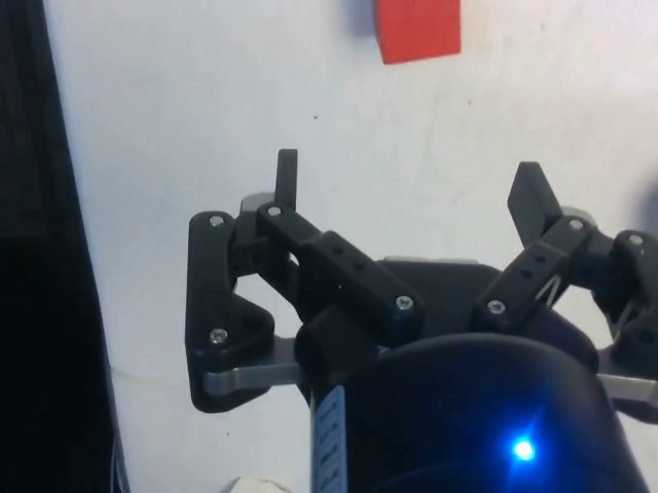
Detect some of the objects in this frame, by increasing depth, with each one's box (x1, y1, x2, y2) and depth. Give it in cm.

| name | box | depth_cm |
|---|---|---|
| red block | [375, 0, 461, 64] | 37.2 |
| white object | [46, 0, 658, 493] | 45.2 |

